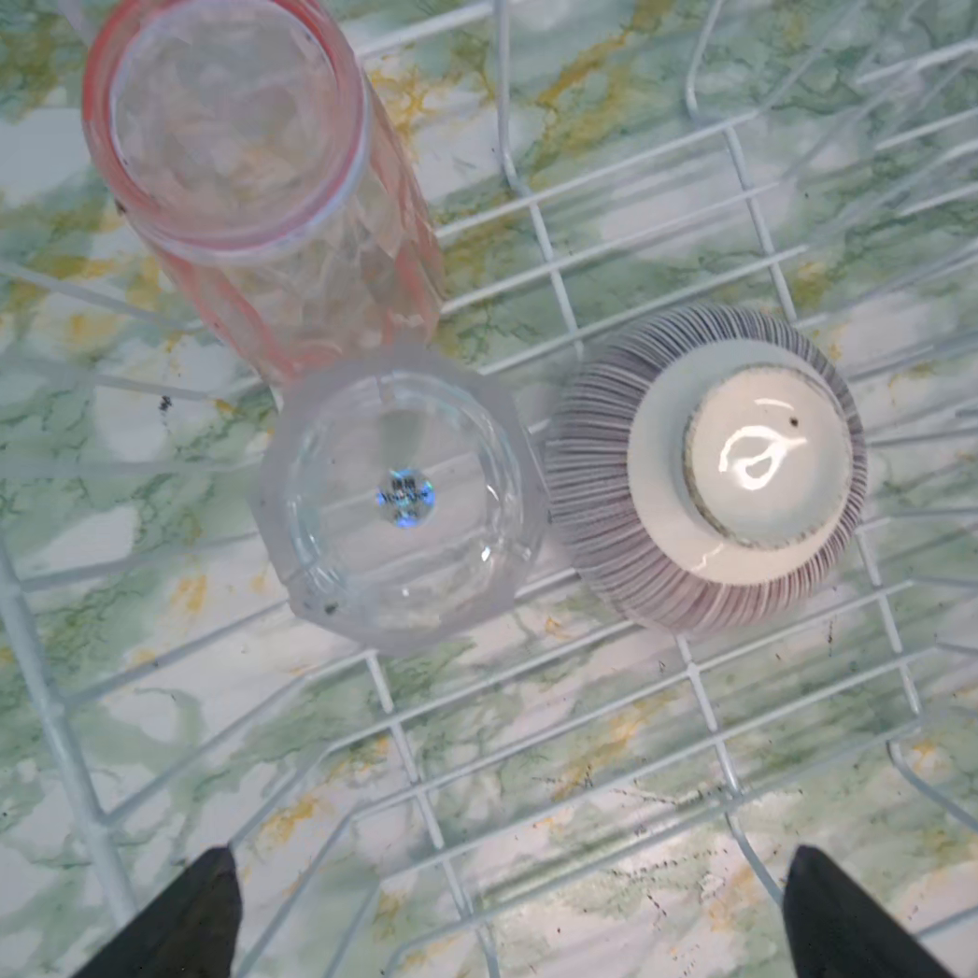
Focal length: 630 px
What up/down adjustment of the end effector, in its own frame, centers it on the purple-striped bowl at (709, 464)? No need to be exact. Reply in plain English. The gripper's vertical error to the purple-striped bowl at (709, 464), expressed in its own frame, is 2 centimeters up.
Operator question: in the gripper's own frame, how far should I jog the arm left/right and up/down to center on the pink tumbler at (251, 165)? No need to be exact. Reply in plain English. Aligning the claw with the pink tumbler at (251, 165) in the gripper's frame takes 6 centimeters to the left and 9 centimeters up.
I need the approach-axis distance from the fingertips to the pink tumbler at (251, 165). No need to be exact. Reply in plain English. The gripper's remaining advance to be level with the pink tumbler at (251, 165) is 10 centimeters.
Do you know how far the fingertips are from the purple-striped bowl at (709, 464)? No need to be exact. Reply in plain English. The straight-line distance between the gripper tips and the purple-striped bowl at (709, 464) is 12 centimeters.
